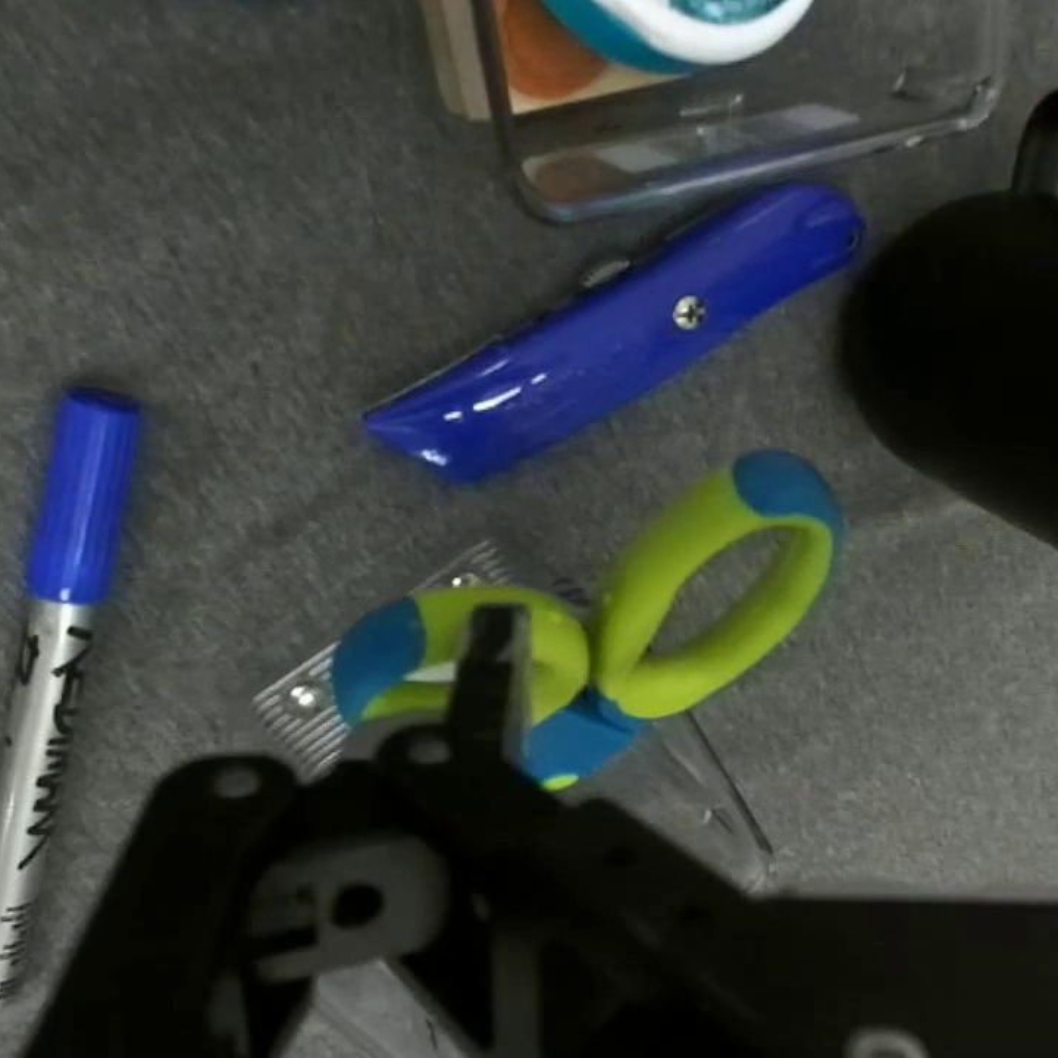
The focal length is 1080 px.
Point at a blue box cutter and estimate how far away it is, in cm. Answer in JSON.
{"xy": [628, 347], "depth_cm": 26.6}
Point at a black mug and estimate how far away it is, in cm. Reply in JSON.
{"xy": [1010, 338], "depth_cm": 25.0}
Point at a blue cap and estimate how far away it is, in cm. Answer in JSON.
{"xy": [85, 500], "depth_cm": 22.7}
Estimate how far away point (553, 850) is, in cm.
9.1
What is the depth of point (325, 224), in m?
0.24
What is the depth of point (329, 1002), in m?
0.32
